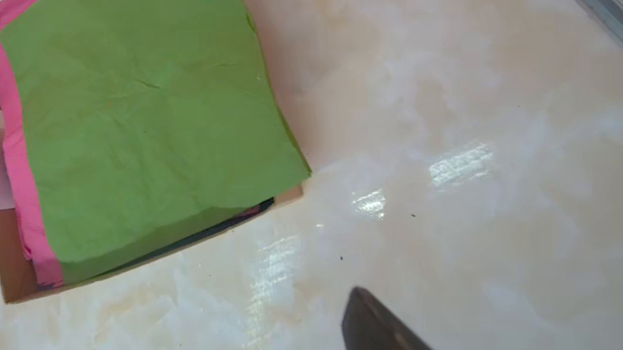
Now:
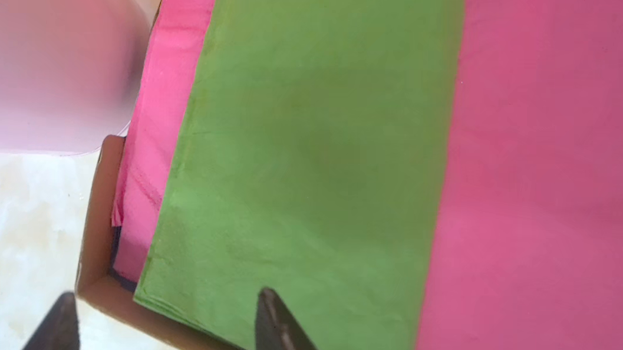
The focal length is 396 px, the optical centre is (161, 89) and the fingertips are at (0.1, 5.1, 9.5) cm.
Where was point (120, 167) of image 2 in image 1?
[17, 225]
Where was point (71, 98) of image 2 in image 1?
out of view
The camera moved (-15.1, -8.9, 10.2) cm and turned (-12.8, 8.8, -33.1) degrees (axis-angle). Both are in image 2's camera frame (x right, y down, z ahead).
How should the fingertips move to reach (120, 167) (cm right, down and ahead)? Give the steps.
Same point in image 1: (17, 225)
Lens distortion: small
Corrected for the turn = (17, 225) rotated by (12.8, -8.8, 33.1) degrees = (-79, 21)
Parallax in x = -79 − 120 = -199 px
Pixels from centre = -79 − 161 = -240 px
Depth = (focal length × move right − pixels from centre × move ahead) / parallax = (396 × (-15.1) − (-240) × 10.2) / (-199) = (-5979.6 − (-2448)) / (-199) = -3531.6 / (-199) = 17.7 cm
Right of the camera ≈ -1.8 cm
Down from the camera ≈ 3.2 cm
From the fingertips = (right, down, depth) − fingertips = (-1.8, 3.2, 17.7) − (0.1, 5.1, 9.5) = (-1.9, -1.9, 8.2) cm
If I closed now, would that point be between the fingertips? no
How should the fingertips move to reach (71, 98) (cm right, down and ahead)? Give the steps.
Same point in image 1: out of view, so can't triangulate
Estimated depth ≈ 15.7 cm
Right of the camera = (x − centre x) × depth / focal length = (71 − 161) × 15.7 / 396 = -3.6 cm
Down from the camera = (y − centre y) × depth / focal length = (98 − 89) × 15.7 / 396 = 0.4 cm
From the fingertips = (right, down, depth) − fingertips = (-3.6, 0.4, 15.7) − (0.1, 5.1, 9.5) = (-3.7, -4.7, 6.2) cm
If I closed now, would that point be between the fingertips? no
